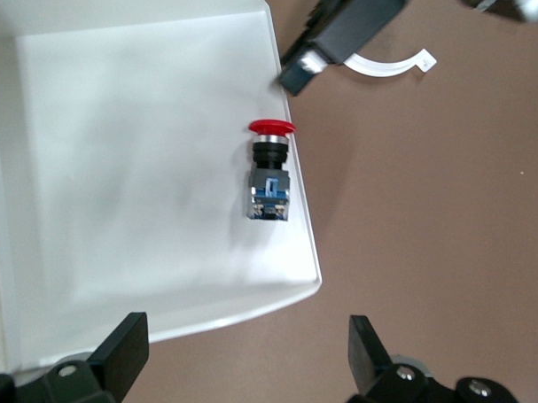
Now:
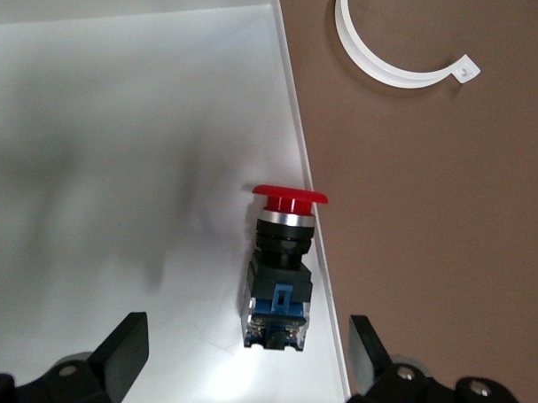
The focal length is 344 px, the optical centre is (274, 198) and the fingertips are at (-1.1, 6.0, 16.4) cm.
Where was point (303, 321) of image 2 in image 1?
[286, 201]
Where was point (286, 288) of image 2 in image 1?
[274, 180]
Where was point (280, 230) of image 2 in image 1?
[266, 146]
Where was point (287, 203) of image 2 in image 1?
[270, 128]
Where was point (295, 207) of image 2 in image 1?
[275, 131]
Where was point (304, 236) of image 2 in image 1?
[282, 149]
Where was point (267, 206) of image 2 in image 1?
[257, 133]
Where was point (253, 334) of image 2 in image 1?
[256, 213]
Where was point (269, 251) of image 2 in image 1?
[261, 160]
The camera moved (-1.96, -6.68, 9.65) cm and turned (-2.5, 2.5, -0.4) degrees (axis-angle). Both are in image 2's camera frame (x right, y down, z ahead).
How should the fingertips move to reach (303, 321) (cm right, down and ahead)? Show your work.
In image 1: (286, 201)
Lens distortion: small
Corrected for the turn = (286, 201) rotated by (2.5, -2.5, 0.4) degrees = (271, 186)
Shift in y = 186 − 321 = -135 px
Pixels from centre = 186 − 198 = -12 px
Depth = (focal length × move down − pixels from centre × move ahead) ÷ shift = (344 × (-6.68) − (-12) × 9.65) ÷ (-135) = (-2297.92 − (-115.8)) ÷ (-135) = -2182.12 ÷ (-135) = 16.2 cm
Right of the camera = (x − centre x) × depth ÷ focal length = (303 − 274) × 16.2 ÷ 344 = 1.4 cm
Down from the camera = (y − centre y) × depth ÷ focal length = (321 − 198) × 16.2 ÷ 344 = 5.8 cm
Offset = (right, down, depth) − fingertips = (1.4, 5.8, 16.2) − (-1.1, 6.0, 16.4) = (2.5, -0.2, -0.2) cm
Would closing now pinch that exact spot? maybe
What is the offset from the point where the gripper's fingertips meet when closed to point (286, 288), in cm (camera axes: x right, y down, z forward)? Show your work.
In image 1: (274, 180)
Lens distortion: small
Corrected for the turn = (274, 180) rotated by (2.5, -2.5, 0.4) degrees = (259, 165)
Shift in y = 165 − 288 = -123 px
Pixels from centre = 165 − 198 = -33 px
Depth = (focal length × move down − pixels from centre × move ahead) ÷ shift = (344 × (-6.68) − (-33) × 9.65) ÷ (-123) = (-2297.92 − (-318.45)) ÷ (-123) = -1979.47 ÷ (-123) = 16.1 cm
Right of the camera = (x − centre x) × depth ÷ focal length = (286 − 274) × 16.1 ÷ 344 = 0.6 cm
Down from the camera = (y − centre y) × depth ÷ focal length = (288 − 198) × 16.1 ÷ 344 = 4.2 cm
Offset = (right, down, depth) − fingertips = (0.6, 4.2, 16.1) − (-1.1, 6.0, 16.4) = (1.7, -1.8, -0.3) cm
Would closing now pinch that exact spot? maybe
